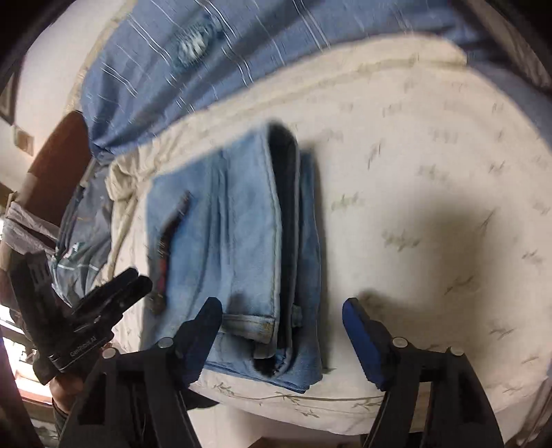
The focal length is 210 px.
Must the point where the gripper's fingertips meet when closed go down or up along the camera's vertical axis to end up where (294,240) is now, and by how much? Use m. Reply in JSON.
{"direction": "up", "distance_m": 0.037}

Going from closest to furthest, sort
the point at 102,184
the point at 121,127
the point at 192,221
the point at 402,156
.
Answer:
1. the point at 402,156
2. the point at 192,221
3. the point at 121,127
4. the point at 102,184

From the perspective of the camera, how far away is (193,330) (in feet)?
0.269

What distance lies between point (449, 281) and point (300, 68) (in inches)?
13.61

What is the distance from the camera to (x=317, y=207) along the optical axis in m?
0.159

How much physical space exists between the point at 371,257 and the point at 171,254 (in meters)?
0.163

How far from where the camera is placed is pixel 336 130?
6.85 inches

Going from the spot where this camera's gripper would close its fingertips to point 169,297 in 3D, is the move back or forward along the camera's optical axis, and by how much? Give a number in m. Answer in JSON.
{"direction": "forward", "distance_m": 0.039}

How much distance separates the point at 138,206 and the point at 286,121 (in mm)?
393

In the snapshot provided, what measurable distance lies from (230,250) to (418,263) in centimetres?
12.1

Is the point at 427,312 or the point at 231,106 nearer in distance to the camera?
the point at 427,312

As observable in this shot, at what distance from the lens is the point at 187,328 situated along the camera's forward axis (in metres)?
0.082

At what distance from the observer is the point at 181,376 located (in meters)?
0.060

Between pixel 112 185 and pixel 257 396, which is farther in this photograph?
pixel 112 185

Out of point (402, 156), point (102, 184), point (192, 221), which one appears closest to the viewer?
point (402, 156)

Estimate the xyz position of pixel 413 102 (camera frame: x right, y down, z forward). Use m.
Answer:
(0.120, -0.126, 0.132)

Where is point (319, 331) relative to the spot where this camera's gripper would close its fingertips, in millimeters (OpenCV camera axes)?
(25, 23, 1)

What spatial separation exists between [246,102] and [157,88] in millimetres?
261

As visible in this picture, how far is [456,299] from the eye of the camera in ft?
0.289

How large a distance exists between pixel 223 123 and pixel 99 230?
431 millimetres

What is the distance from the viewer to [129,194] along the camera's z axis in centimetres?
44.3

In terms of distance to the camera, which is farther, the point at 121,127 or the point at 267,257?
the point at 121,127

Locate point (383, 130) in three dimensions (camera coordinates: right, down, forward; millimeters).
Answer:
(87, -93, 144)

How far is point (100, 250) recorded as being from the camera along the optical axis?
0.402 m

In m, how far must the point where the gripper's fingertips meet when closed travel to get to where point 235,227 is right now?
0.057

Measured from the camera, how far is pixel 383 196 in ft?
0.434

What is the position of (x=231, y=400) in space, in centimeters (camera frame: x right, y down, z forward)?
(-4.7, 15.3, 16.0)
